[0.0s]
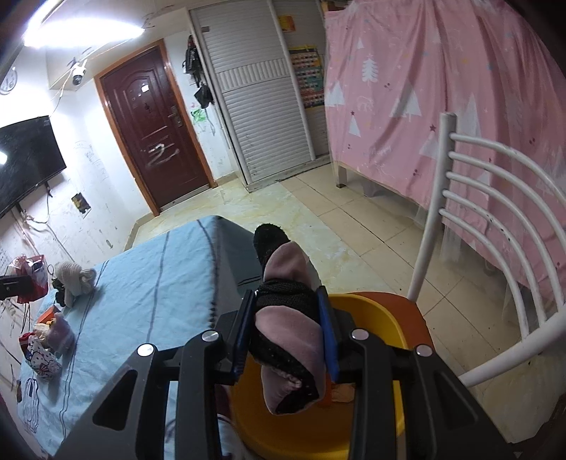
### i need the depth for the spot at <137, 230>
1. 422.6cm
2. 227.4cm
2

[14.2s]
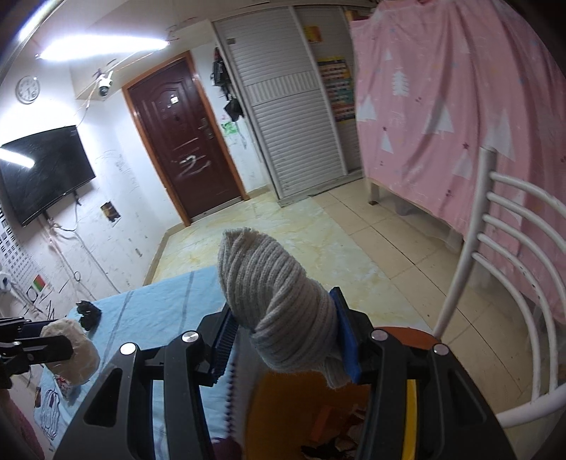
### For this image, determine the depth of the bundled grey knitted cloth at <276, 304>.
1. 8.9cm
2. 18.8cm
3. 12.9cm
1

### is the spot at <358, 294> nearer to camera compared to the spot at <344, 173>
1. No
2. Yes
2

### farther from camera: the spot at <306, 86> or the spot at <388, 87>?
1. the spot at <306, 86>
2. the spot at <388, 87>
1

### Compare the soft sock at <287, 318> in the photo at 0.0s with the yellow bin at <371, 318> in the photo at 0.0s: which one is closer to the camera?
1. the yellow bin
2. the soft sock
2

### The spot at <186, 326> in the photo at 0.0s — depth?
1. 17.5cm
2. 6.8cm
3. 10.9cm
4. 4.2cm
1

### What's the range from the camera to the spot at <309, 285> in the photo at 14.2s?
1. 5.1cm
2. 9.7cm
2

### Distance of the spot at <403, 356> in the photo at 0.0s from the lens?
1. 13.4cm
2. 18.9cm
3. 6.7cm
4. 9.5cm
3

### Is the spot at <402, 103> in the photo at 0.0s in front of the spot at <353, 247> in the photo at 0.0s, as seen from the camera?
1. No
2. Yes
2

